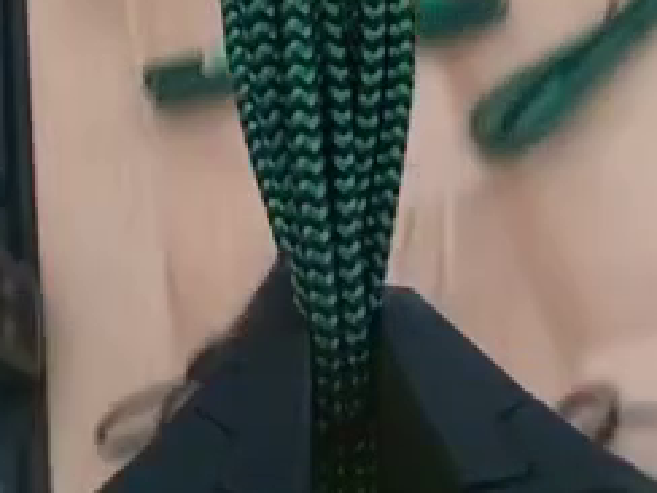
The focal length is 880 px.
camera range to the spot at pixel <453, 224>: 35.6cm
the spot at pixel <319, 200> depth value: 9.8cm
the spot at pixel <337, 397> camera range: 9.6cm
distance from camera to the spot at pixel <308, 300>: 9.8cm
